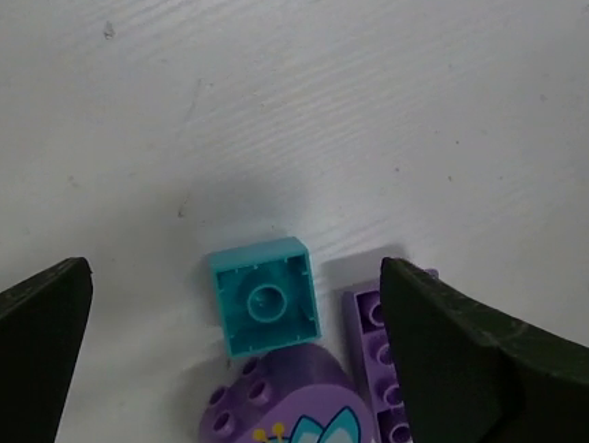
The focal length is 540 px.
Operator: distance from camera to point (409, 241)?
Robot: 20.2 centimetres.
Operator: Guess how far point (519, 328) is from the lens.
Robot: 9.6 centimetres.
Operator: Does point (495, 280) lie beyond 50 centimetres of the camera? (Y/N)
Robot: N.
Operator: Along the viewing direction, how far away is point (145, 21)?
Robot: 16.5 centimetres.
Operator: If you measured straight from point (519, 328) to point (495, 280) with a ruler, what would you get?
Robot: 12.4 centimetres.
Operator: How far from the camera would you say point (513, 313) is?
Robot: 21.8 centimetres.
